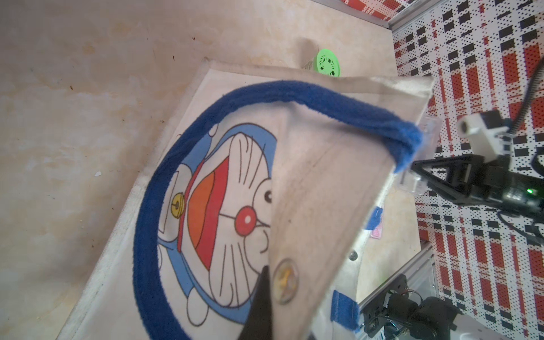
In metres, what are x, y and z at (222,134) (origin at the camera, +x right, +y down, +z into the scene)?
(-0.040, -0.025, 0.150)

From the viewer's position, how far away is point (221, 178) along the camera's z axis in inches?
5.35

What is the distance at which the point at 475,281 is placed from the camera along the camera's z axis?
61.9 centimetres

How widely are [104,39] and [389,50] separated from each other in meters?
0.753

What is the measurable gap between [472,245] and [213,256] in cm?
85.6

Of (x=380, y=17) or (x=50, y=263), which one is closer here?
(x=50, y=263)

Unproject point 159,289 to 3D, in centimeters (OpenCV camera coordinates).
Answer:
(-7.9, 7.9, 13.2)

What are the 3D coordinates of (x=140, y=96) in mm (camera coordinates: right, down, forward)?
(-191, -95, 273)

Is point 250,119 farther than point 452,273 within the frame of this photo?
No

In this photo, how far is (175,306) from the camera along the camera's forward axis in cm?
12.4

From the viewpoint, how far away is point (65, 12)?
23.8 cm

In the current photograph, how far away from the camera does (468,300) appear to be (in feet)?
2.114

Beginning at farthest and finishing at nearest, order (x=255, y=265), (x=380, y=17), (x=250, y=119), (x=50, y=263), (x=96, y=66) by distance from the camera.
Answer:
(x=380, y=17) > (x=96, y=66) > (x=50, y=263) > (x=250, y=119) > (x=255, y=265)

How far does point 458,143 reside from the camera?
59.8 cm

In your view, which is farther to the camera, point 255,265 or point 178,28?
point 178,28

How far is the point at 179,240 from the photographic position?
14.3cm

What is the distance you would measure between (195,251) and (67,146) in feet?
0.773

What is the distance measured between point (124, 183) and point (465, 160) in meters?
0.503

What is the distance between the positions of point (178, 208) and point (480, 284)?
0.927 m

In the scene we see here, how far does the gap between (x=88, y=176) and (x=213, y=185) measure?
21.6cm

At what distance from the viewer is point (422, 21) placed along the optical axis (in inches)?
24.37

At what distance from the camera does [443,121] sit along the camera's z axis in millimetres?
619

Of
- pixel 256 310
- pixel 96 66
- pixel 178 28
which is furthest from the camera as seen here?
pixel 178 28
